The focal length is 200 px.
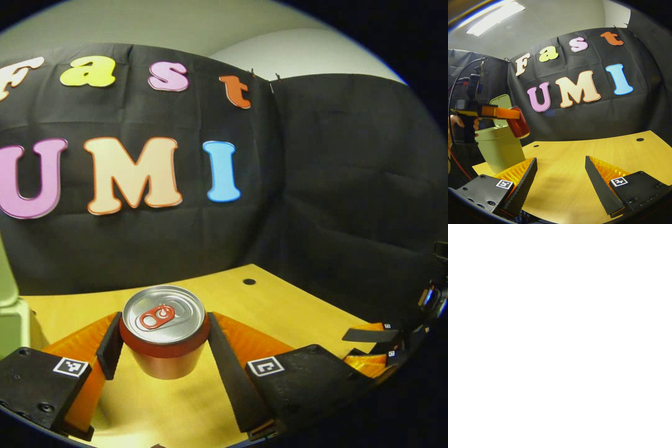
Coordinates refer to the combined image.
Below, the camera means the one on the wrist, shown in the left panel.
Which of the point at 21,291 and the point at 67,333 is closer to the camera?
the point at 67,333

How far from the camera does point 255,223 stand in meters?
0.887

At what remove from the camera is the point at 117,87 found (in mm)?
484

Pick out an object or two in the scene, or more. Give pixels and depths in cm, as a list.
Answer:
- can (164,329): 8.3 cm

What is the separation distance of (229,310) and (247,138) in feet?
2.525

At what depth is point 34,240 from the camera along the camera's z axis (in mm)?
397

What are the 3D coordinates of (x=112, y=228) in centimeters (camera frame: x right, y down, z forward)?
(-35.6, 1.7, 55.8)

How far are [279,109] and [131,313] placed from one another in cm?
101.8

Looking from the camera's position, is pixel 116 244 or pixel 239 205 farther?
pixel 239 205

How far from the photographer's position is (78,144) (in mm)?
446

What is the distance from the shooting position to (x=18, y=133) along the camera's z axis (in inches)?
11.60

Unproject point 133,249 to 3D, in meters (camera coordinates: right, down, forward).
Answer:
(-0.304, 0.100, 0.611)

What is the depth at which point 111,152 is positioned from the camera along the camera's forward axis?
0.521 m

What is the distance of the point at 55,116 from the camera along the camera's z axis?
0.369 m

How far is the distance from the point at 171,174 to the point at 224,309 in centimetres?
54.8

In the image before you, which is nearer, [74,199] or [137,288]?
[74,199]

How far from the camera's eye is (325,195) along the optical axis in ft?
2.478

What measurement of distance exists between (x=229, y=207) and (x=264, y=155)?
30.9 centimetres
